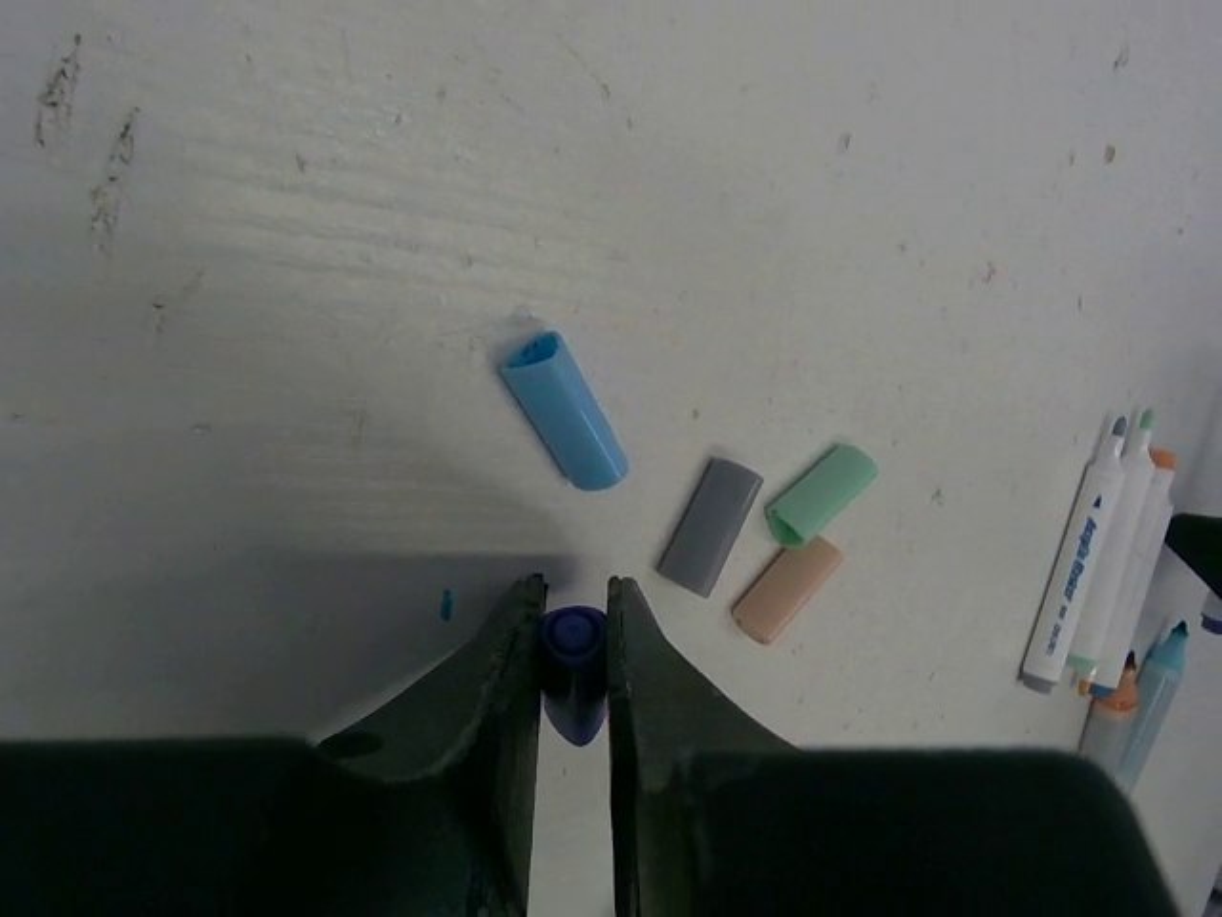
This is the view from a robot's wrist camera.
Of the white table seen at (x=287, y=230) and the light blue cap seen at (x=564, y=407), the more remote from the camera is the light blue cap.
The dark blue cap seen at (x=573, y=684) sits 124 mm from the camera.
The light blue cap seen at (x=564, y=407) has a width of 13 mm.
